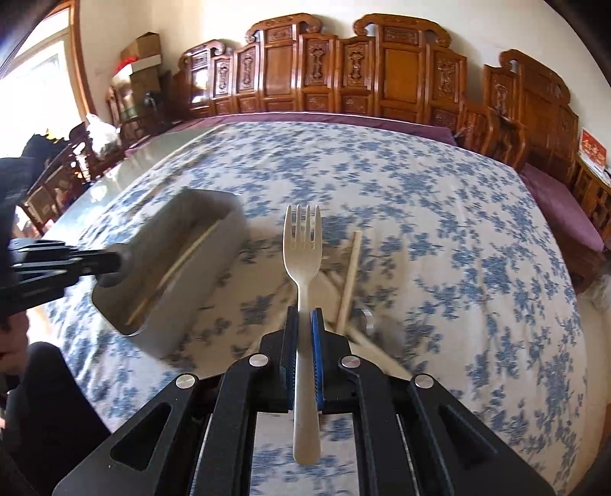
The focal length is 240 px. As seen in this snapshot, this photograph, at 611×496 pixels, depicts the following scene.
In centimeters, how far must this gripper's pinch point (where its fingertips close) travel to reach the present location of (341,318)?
8.4

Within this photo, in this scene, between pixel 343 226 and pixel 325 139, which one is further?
pixel 325 139

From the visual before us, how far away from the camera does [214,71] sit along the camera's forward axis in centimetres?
120.9

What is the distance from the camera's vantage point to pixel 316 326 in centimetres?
10.5

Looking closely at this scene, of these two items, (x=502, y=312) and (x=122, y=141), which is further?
(x=122, y=141)

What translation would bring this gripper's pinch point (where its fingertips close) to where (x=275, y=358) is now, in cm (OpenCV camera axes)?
(-1.2, 0.3, -4.3)

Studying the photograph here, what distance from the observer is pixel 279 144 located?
1.685ft

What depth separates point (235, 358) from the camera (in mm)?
194

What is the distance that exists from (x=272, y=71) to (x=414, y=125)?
2.965ft

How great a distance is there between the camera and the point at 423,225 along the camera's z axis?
11.52 inches

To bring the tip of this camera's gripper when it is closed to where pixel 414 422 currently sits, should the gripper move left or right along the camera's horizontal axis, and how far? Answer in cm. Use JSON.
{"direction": "right", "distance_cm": 3.4}

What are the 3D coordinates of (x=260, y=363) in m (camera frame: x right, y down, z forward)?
(-0.016, 0.038, 0.079)

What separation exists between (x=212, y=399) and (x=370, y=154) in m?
0.50

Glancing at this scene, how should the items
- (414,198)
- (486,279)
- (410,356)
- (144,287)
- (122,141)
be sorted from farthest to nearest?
(122,141)
(414,198)
(144,287)
(486,279)
(410,356)

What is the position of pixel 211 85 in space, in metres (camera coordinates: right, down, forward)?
(-0.682, -1.264, 1.287)

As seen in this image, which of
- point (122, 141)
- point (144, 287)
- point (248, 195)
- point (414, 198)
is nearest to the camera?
point (144, 287)

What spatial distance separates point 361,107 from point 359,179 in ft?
3.21

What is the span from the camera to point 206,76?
1.26m

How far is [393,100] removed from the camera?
960 millimetres

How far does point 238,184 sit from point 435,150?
46.8cm

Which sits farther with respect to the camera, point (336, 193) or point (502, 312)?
point (336, 193)

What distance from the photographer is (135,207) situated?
0.40 m

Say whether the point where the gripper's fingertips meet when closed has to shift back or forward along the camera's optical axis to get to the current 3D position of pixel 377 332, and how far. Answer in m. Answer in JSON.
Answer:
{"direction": "forward", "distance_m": 0.072}

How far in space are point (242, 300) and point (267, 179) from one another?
0.801 ft

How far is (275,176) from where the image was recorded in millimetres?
401

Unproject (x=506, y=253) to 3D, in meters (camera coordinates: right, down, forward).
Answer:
(0.290, -0.006, 0.246)

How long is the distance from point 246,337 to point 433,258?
227 millimetres
